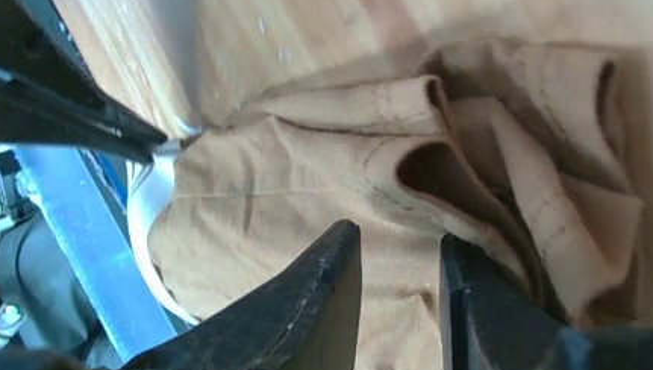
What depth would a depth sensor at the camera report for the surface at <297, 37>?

I'd say 0.178 m.

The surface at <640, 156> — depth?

Estimated at 0.101 m.

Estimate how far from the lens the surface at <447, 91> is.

0.132 m or so.

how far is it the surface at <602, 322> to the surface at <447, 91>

Around 0.054 m, point to point.

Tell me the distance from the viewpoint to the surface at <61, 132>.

0.222 m from the camera.

